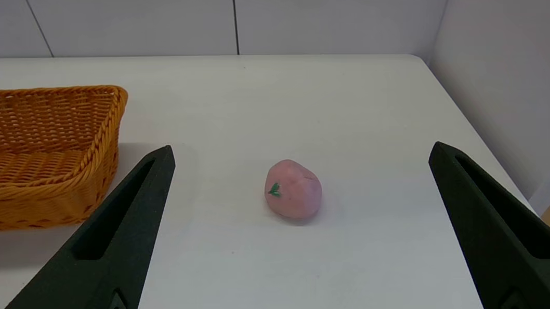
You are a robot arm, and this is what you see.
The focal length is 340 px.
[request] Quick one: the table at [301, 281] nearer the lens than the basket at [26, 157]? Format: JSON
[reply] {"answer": true}
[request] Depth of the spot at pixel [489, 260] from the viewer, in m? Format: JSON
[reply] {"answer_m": 0.087}
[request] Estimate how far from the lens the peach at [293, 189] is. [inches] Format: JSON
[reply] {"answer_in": 12.1}
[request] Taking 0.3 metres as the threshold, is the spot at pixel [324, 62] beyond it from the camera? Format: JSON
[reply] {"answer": true}
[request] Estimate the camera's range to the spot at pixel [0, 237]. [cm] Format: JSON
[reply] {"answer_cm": 31.3}
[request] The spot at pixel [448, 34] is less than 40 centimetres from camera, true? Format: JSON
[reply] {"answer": false}
